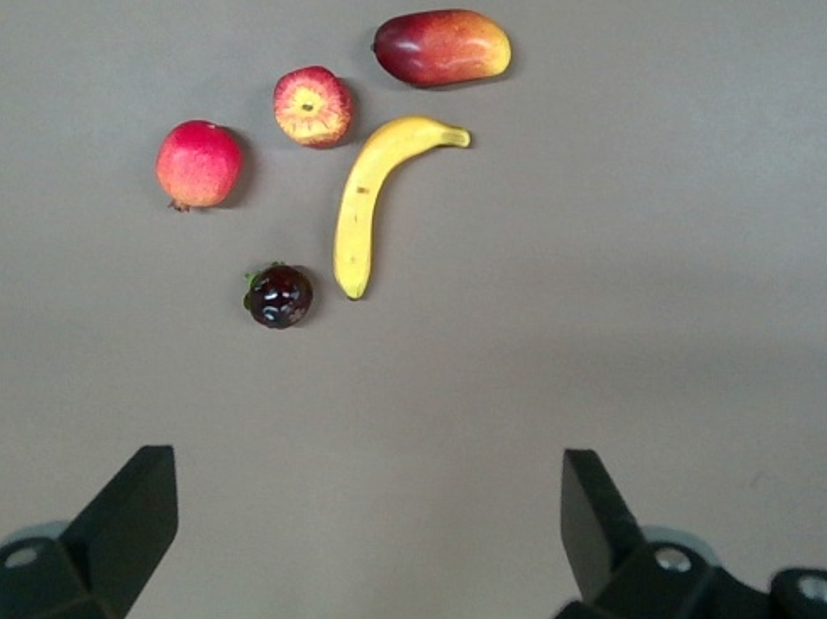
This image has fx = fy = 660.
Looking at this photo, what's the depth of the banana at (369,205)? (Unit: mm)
Roughly 605 mm.
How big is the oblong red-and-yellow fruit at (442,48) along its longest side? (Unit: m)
I make the oblong red-and-yellow fruit at (442,48) about 0.117 m.
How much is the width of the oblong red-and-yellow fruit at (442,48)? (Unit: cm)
6.4 cm wide.
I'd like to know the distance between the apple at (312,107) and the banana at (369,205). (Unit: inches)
They're about 4.0 in apart.
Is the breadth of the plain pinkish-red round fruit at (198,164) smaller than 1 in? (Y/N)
N.
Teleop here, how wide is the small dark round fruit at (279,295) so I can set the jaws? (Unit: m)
About 0.057 m across.
